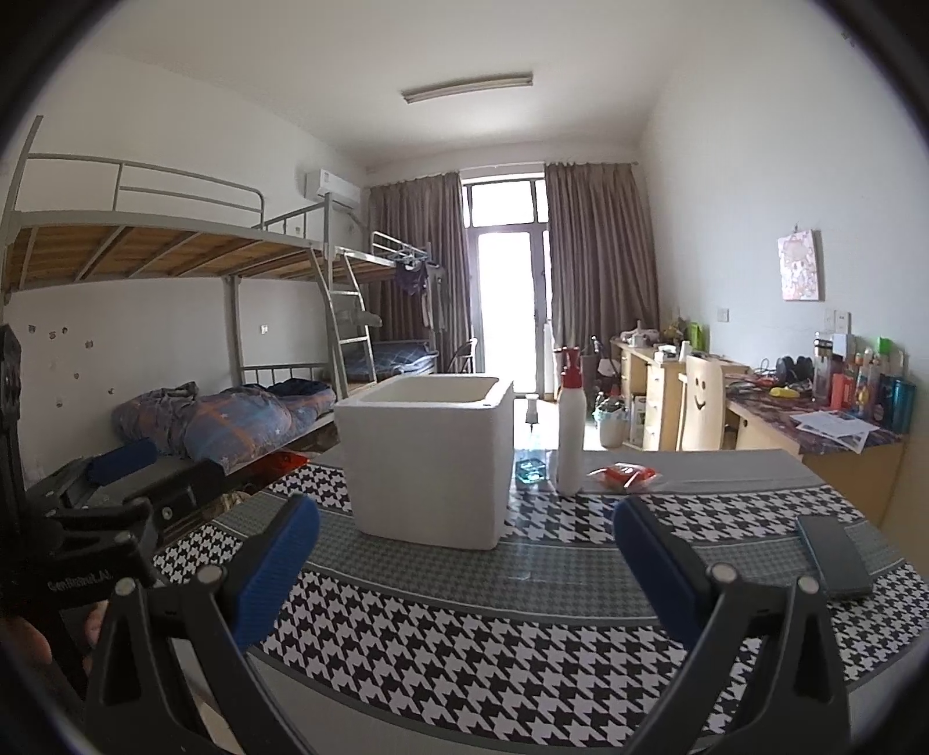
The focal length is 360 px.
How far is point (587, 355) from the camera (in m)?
3.36
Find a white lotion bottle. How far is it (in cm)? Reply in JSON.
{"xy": [572, 402], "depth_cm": 44.2}
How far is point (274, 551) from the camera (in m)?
0.08
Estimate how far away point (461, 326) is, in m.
3.92
